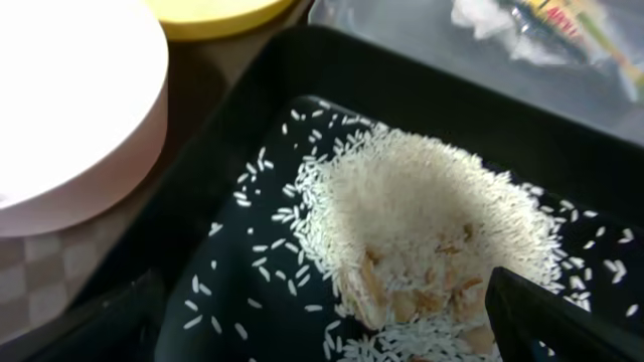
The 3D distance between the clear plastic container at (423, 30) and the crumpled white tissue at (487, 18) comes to 4 cm.
